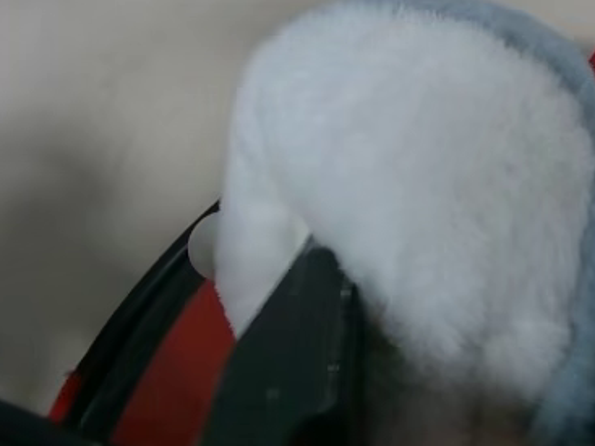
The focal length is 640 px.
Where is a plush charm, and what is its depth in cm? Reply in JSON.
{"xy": [422, 133], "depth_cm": 7.3}
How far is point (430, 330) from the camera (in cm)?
6.7
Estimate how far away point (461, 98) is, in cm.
7.6
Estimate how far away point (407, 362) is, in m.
0.07
